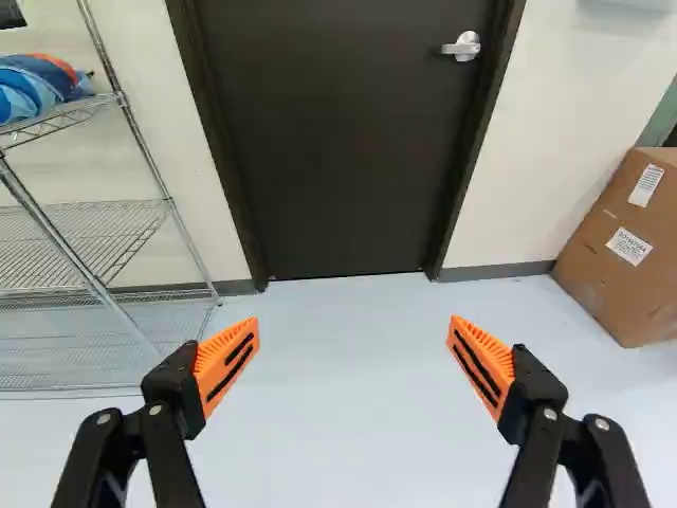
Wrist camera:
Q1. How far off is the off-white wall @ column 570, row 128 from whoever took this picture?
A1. 93.4 cm

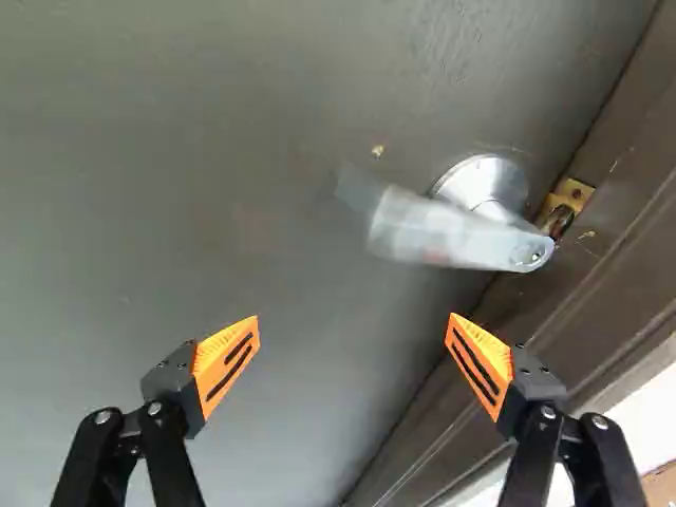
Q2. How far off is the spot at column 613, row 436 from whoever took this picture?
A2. 9.3 cm

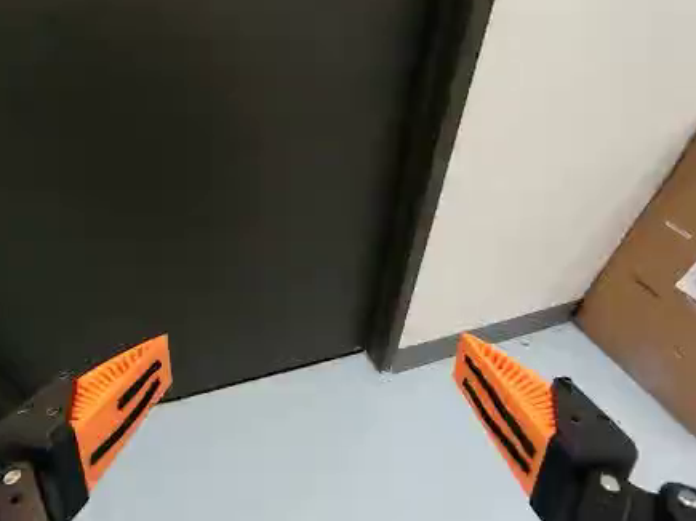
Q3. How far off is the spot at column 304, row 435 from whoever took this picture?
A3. 95.2 cm

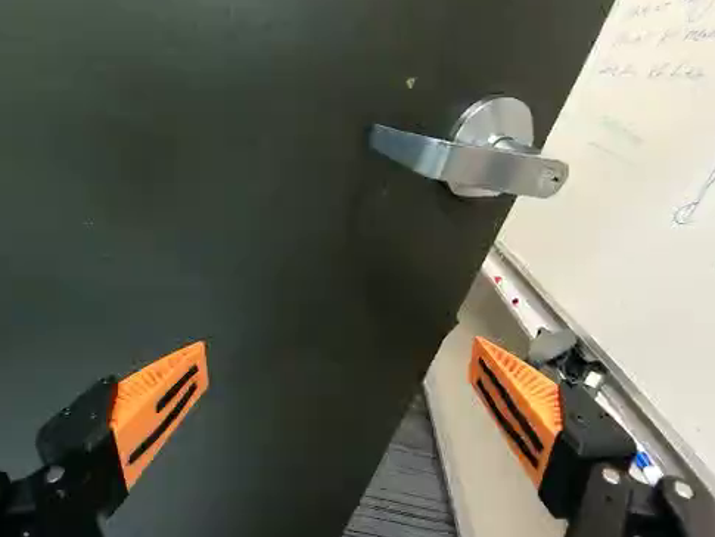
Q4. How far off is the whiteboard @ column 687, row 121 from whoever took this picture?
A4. 62.3 cm

